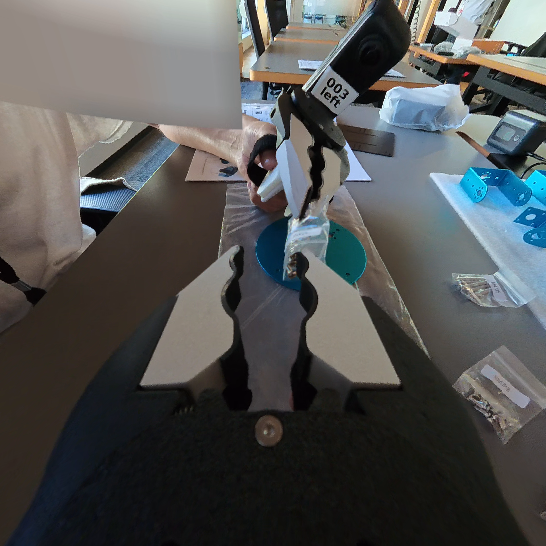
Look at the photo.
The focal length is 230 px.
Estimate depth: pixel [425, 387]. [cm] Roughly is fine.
6 cm
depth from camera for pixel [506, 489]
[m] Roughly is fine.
0.13 m
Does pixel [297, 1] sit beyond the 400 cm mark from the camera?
yes
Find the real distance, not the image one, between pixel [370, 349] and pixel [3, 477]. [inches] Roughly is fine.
8 in
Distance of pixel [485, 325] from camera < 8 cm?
no
